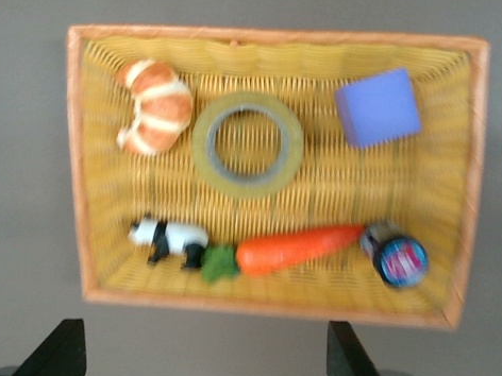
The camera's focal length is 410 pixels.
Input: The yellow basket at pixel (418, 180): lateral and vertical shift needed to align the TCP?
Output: 0.213 m right, 0.047 m up
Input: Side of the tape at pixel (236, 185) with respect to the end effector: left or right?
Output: right
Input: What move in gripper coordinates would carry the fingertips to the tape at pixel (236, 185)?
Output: 0.015 m right, 0.042 m up, 0.276 m forward
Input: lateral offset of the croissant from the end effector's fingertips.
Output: 0.059 m left
